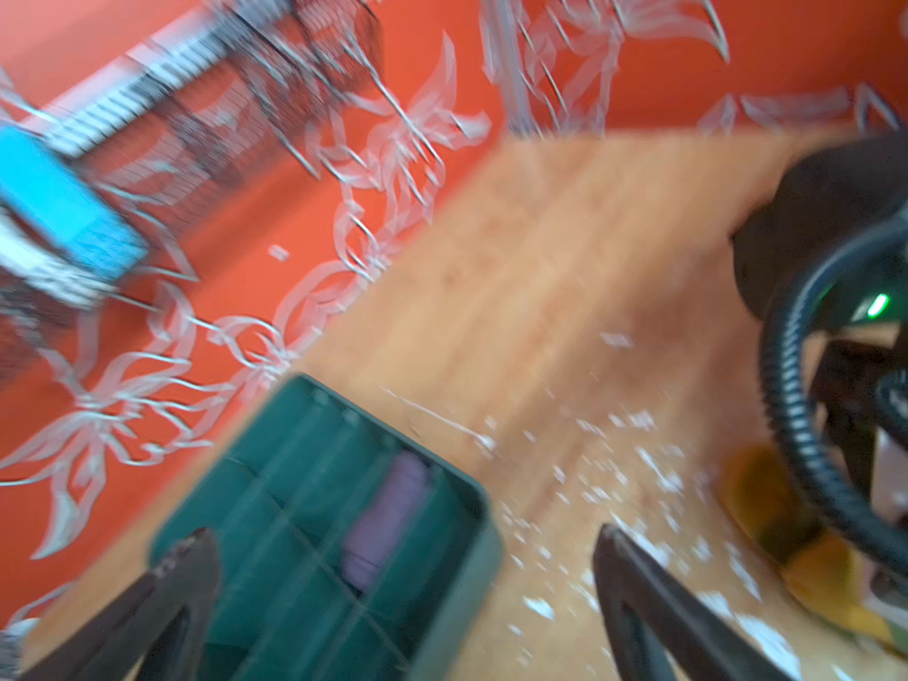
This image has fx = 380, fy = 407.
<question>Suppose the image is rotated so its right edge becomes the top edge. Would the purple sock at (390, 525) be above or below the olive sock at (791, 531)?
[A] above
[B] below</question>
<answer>B</answer>
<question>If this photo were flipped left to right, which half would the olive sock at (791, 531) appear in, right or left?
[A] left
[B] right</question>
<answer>A</answer>
